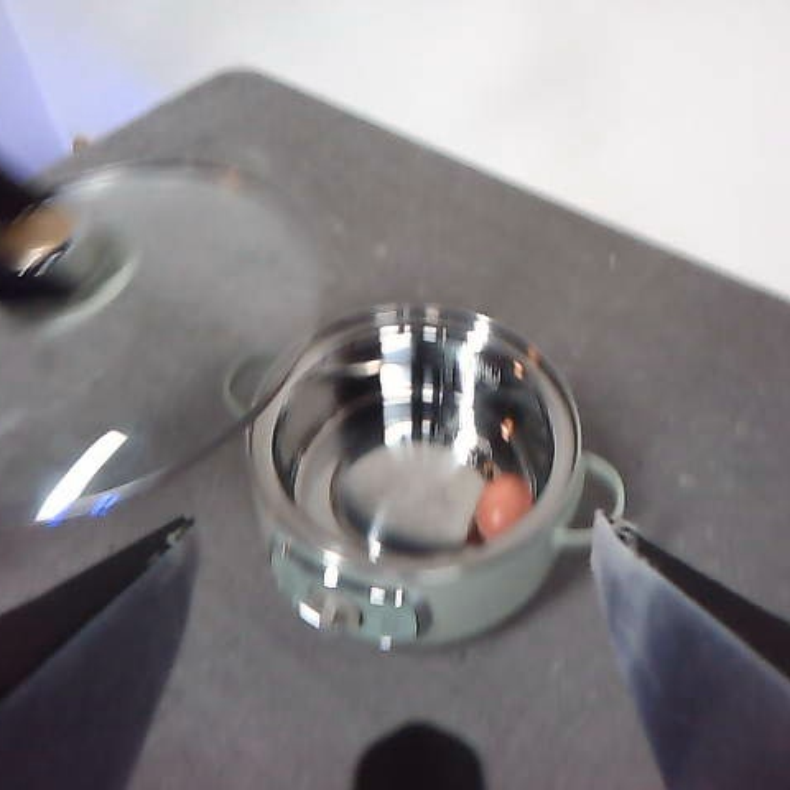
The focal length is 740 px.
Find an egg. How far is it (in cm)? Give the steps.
Location: (502, 502)
Edges: (475, 528), (524, 479)
Size in the image = sqrt((524 - 475)^2 + (528 - 479)^2) = 69 px
Physical size: about 5.2 cm
Distance = focal length * physical size / size in the image = 740 * 5.2 / 69 = 55.8 cm
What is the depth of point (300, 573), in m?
0.50
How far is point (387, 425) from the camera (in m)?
0.63
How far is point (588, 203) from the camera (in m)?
0.89
